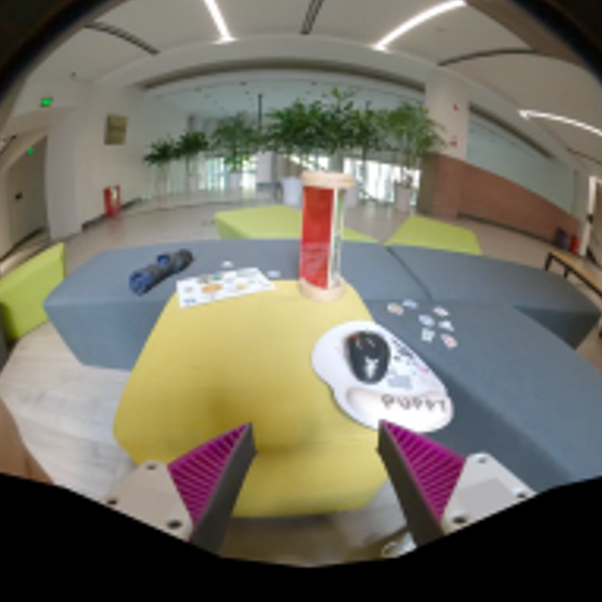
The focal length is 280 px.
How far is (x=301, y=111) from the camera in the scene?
3197 mm

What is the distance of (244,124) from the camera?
5199 millimetres

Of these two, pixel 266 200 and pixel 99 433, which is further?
pixel 266 200

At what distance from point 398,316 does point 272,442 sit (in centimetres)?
43.0

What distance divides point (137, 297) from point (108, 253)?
0.56 meters

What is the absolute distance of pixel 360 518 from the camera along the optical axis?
0.51 meters

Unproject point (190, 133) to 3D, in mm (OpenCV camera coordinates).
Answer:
(-2529, -3851, 5059)

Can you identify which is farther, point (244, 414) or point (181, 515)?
point (244, 414)

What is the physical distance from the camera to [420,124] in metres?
3.27

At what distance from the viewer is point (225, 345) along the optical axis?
42.6 cm

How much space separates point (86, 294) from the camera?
0.69 meters

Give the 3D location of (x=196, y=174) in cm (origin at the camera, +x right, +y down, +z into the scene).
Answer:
(-240.0, -293.3, 556.9)

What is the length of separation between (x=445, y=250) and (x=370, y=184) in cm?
406.3

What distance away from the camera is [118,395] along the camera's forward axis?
0.80m

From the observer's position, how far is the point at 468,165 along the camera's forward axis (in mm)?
3954

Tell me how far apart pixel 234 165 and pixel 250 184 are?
23.03 inches

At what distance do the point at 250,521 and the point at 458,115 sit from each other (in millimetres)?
5495

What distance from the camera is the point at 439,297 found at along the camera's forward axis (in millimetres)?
718

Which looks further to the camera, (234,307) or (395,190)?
(395,190)

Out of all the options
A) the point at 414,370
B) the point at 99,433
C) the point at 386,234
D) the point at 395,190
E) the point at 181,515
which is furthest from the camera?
the point at 395,190

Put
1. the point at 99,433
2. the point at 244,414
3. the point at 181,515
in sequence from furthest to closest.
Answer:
1. the point at 99,433
2. the point at 244,414
3. the point at 181,515

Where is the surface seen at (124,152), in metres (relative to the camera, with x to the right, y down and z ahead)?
(-3.709, -3.173, 4.204)

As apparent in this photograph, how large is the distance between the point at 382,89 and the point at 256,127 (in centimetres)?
304.4
